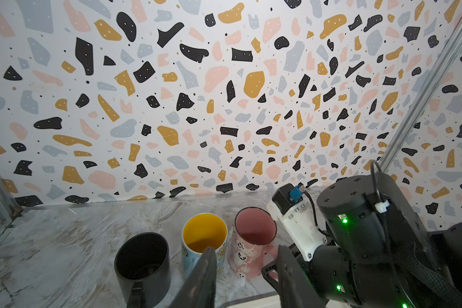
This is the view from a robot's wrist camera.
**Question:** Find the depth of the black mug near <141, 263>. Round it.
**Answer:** The depth of the black mug near <141, 263> is 36 centimetres.

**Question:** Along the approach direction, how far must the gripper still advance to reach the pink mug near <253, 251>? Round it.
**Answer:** Looking down the gripper's axis, the fingertips are behind the pink mug near <253, 251> by 17 centimetres.

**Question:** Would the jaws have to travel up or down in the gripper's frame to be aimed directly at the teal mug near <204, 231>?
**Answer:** In the gripper's frame, the vertical direction toward the teal mug near <204, 231> is down.

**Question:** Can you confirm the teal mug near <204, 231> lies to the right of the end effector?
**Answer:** Nope

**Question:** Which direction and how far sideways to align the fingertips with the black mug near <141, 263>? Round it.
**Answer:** I need to move sideways to line up with the black mug near <141, 263>, and the move is 21 centimetres left.

